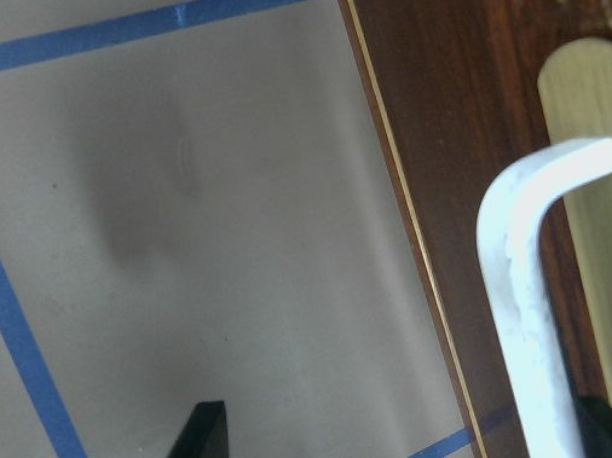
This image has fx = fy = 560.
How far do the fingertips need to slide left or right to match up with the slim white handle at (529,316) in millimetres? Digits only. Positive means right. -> 27
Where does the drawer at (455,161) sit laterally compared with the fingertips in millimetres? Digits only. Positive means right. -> 25
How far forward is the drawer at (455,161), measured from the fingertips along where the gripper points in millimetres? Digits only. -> 51
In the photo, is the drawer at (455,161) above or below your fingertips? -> above
